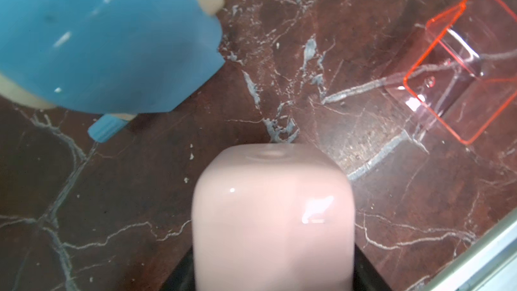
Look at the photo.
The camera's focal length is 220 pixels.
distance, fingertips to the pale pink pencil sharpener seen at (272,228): 3 cm.
